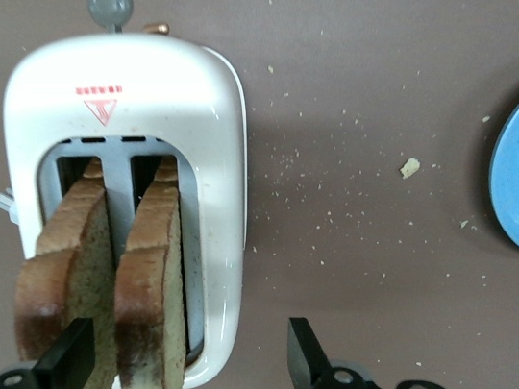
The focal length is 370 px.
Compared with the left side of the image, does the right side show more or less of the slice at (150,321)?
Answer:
less
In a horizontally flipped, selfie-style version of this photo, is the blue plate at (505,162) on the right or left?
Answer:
left
